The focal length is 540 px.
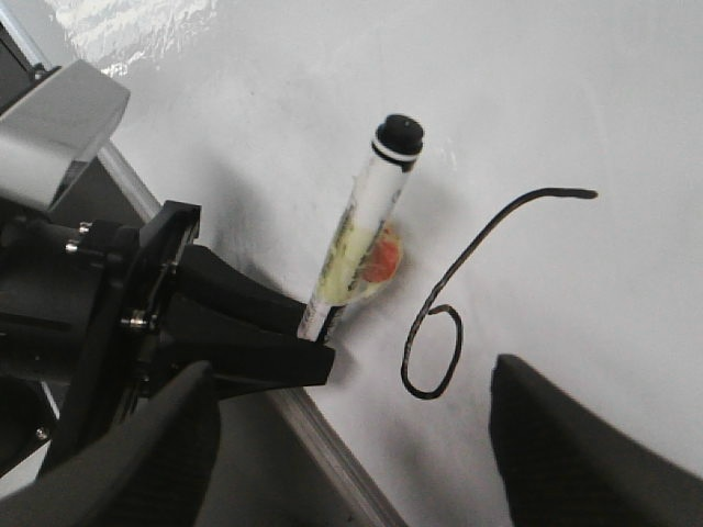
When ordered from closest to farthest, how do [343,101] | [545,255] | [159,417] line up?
[159,417], [545,255], [343,101]

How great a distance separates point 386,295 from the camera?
0.250 meters

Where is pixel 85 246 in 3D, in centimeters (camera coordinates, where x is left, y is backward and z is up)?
(9.6, -19.2, 0.2)

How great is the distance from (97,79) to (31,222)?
0.190 feet

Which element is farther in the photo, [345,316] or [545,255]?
[345,316]

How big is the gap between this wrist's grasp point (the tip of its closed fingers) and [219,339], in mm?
107

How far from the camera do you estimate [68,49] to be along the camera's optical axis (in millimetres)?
488

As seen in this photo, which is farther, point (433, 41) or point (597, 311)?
point (433, 41)

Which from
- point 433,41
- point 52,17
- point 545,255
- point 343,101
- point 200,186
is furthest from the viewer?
point 52,17

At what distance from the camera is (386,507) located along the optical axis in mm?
244

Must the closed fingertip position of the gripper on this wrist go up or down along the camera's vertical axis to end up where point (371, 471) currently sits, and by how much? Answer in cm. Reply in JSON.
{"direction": "down", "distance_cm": 7.0}

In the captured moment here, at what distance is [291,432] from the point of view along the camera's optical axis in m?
0.278

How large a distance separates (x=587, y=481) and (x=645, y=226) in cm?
13.3

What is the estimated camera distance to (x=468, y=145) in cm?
22.4

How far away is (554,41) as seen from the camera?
202 millimetres

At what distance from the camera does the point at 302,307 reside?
231mm

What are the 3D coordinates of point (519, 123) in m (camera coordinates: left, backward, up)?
(-0.063, -0.210, 0.050)

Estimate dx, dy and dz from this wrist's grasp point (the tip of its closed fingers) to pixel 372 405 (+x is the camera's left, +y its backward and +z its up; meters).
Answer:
(-0.007, -0.138, -0.041)

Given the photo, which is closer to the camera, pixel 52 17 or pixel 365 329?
pixel 365 329

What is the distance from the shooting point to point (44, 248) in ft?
0.633

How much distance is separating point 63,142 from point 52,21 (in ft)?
1.441

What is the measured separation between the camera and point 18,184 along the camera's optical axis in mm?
168

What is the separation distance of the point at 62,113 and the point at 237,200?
157mm

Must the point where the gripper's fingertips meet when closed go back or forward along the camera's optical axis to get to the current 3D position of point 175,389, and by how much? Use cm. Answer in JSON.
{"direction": "back", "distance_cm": 2.0}

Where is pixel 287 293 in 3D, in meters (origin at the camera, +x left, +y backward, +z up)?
(0.037, -0.293, -0.023)

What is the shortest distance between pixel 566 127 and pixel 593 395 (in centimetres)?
9.7

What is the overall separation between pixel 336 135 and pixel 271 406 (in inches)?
5.78
